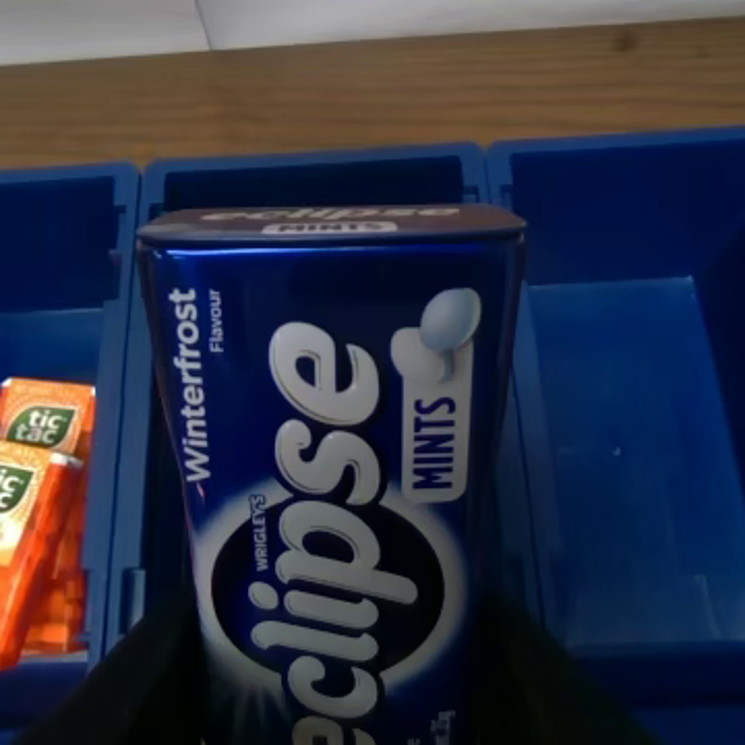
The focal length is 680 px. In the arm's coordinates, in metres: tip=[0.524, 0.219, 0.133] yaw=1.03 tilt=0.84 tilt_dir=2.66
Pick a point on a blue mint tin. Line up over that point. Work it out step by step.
Blue mint tin: at (328, 477)
Going straight down, the gripper lands at: (358, 587)
Error right in the picture ~ -0.001 m
Error up in the picture ~ 0.009 m
Picture right, in the arm's axes = (cos(yaw), sin(yaw)) = (cos(1.03), sin(1.03)) = (0.515, 0.857)
Picture up, in the arm's axes = (-sin(yaw), cos(yaw)) = (-0.857, 0.515)
Move = error right * picture right + error up * picture up = -0.001 * (0.515, 0.857) + 0.009 * (-0.857, 0.515) = (-0.008, 0.004) m
Target = tip + move = (0.524, 0.219) + (-0.008, 0.004) = (0.516, 0.223) m
Length of the move = sqrt((-0.008)**2 + 0.004**2) = 0.009 m
Lined up to begin with (within 0.02 m)? 0.009 < 0.02, so yes
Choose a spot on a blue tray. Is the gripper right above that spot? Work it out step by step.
Blue tray: at (495, 176)
Going straight down, the gripper lands at: (358, 587)
Error right in the picture ~ 0.033 m
Error up in the picture ~ 0.114 m
Picture right, in the arm's axes = (cos(yaw), sin(yaw)) = (cos(1.03), sin(1.03)) = (0.515, 0.857)
Picture up, in the arm's axes = (-sin(yaw), cos(yaw)) = (-0.857, 0.515)
Move = error right * picture right + error up * picture up = 0.033 * (0.515, 0.857) + 0.114 * (-0.857, 0.515) = (-0.081, 0.087) m
Target = tip + move = (0.524, 0.219) + (-0.081, 0.087) = (0.443, 0.306) m
Length of the move = sqrt((-0.081)**2 + 0.087**2) = 0.119 m
Lined up (within 0.02 m)? 0.119 >= 0.02, so no
